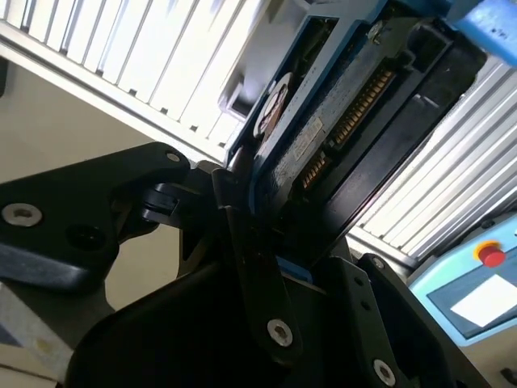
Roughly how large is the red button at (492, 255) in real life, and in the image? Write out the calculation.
Real span ≈ 2.9 cm
Opposite edges: (492, 246), (492, 267)
Span in the image = 267 − 246 = 21 px
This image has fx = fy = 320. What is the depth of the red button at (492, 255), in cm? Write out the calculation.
Distance = focal length × real span / span in the image = 320 × 2.9 / 21 = 44.2 cm
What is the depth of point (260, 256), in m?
0.086
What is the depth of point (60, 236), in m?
0.065
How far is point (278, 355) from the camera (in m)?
0.061
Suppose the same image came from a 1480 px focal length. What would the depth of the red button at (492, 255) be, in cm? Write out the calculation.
Distance = focal length × real span / span in the image = 1480 × 2.9 / 21 = 204.4 cm
